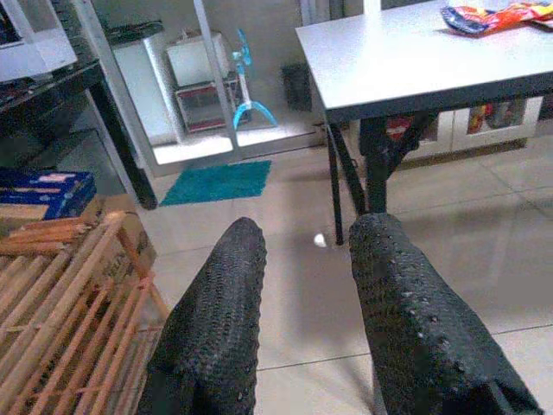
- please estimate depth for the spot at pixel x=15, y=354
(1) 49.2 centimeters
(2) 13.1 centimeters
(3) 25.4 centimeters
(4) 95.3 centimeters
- 1
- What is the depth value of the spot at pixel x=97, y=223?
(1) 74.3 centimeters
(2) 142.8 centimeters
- 1
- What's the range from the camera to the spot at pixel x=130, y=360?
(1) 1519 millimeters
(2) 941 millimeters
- 2
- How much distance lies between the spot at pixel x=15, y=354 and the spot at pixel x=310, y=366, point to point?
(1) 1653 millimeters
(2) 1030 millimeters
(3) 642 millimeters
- 3
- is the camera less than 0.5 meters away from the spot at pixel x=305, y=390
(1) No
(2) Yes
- 1
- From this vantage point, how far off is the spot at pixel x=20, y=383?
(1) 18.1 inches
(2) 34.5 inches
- 1
